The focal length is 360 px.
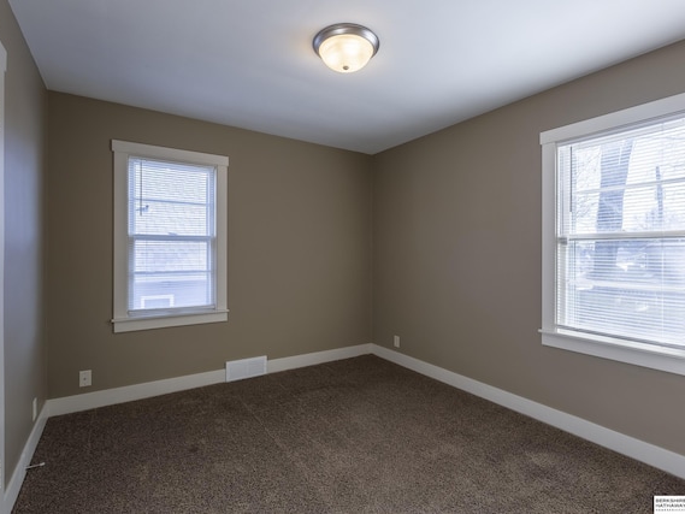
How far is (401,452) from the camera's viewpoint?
2446mm

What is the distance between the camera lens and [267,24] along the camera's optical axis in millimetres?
2063

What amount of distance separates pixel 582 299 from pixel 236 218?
10.2 ft

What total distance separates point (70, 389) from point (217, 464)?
1615mm

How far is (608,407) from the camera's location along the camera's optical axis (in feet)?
8.25

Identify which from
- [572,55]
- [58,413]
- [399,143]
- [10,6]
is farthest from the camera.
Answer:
[399,143]

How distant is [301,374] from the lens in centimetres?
391

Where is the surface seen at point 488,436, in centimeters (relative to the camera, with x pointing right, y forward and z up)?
(106, 266, -130)

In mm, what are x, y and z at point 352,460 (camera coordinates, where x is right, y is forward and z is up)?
(62, 2343, -1310)

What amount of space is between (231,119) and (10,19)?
1746 mm

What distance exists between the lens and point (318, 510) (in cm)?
189

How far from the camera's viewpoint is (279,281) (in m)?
4.04

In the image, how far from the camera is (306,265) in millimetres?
4234

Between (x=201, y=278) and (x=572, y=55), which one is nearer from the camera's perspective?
(x=572, y=55)

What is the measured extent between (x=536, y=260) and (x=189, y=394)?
10.6 feet

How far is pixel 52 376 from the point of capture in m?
2.89

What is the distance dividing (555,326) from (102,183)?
387 cm

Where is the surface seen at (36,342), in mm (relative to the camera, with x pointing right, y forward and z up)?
(-2168, 2553, -606)

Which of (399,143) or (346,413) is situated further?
(399,143)

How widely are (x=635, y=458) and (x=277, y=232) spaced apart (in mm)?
3452

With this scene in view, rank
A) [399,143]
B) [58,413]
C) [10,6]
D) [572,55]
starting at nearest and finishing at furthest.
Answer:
[10,6] → [572,55] → [58,413] → [399,143]

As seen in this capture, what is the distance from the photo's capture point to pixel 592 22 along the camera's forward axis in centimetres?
203
